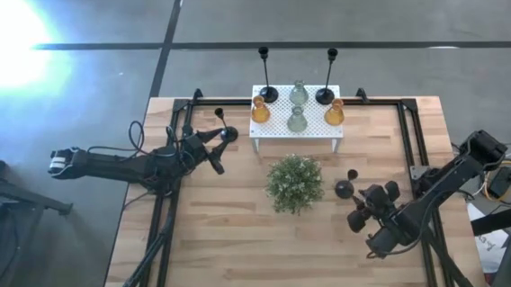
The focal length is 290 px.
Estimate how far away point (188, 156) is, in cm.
83.3
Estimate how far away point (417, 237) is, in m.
0.688
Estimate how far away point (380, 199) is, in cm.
78.8
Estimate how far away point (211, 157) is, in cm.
84.0
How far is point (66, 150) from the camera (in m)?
0.816
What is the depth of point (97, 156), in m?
0.791
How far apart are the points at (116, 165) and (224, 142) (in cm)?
30.2
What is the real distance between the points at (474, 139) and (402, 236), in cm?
29.2
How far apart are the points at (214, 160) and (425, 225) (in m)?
0.575
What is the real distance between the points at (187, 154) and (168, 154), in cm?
8.3
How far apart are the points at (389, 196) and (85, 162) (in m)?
0.861
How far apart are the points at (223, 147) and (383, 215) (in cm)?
50.3
